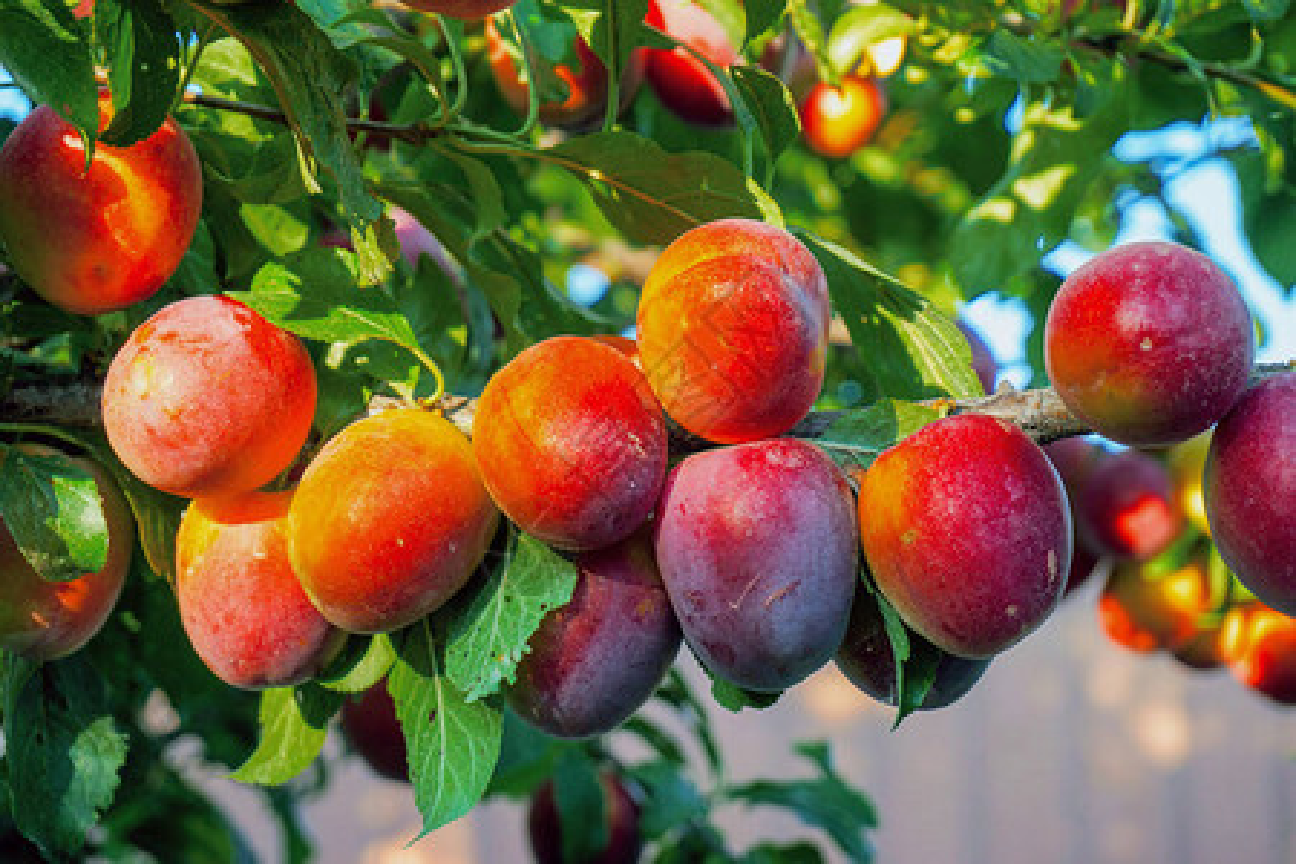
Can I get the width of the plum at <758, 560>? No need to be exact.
around 4 cm
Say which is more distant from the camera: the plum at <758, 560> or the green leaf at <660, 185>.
the green leaf
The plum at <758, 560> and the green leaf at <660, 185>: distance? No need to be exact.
around 11 cm
